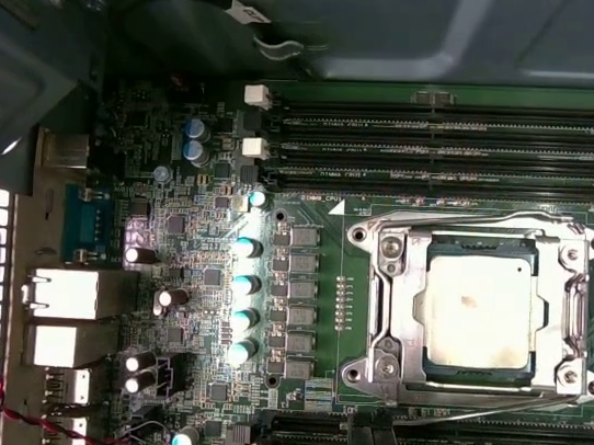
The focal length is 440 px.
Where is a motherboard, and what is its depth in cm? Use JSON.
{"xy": [430, 252], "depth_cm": 16.8}
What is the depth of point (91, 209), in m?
0.170
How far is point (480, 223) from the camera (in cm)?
17.1
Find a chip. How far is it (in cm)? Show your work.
Location: (303, 236)
Edge pixels: (290, 236), (318, 236)
Span in the image = 318 - 290 = 28 px
Physical span ≈ 1.1 cm
Distance = focal length * physical span / span in the image = 440 * 1.1 / 28 = 17.3 cm
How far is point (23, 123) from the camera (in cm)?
13.0
